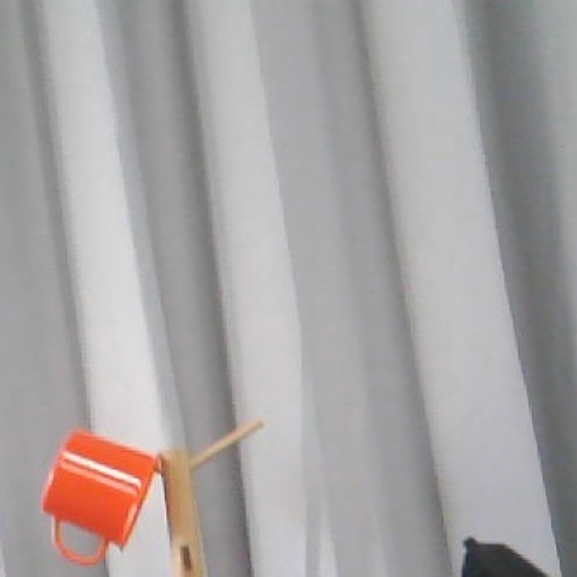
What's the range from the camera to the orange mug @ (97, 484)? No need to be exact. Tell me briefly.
Roughly 0.61 m.
